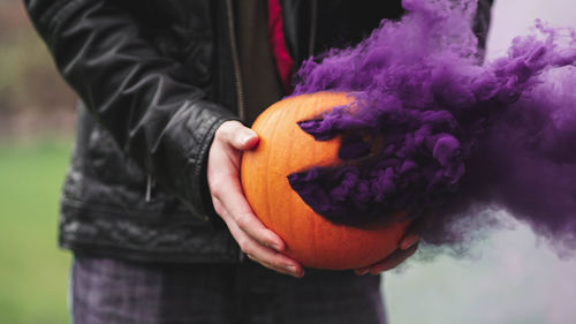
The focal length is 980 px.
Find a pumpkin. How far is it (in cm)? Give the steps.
Position in the image: (289, 205)
Edge pixels: (264, 111), (349, 268)
Size in pixels = √((349 − 264)² + (268 − 111)²) = 179 px
Physical size ≈ 20.5 cm
Depth = focal length × physical size / size in pixels = 980 × 20.5 / 179 = 112.2 cm
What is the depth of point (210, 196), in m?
1.18
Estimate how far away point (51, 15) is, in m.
1.32
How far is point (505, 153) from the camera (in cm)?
109.3
